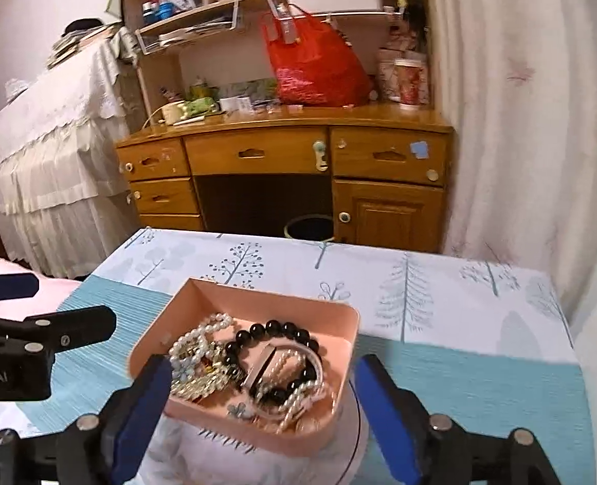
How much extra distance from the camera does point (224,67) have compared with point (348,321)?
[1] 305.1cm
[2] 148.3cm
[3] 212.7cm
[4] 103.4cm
[4] 103.4cm
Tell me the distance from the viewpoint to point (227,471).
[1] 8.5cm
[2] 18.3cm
[2] 18.3cm
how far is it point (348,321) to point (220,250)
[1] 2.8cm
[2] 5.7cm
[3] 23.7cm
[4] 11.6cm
[3] 23.7cm
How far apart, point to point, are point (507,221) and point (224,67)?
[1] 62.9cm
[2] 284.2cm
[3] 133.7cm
[3] 133.7cm
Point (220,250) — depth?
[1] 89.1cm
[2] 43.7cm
[2] 43.7cm
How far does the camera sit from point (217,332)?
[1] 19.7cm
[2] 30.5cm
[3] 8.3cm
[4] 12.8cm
[2] 30.5cm
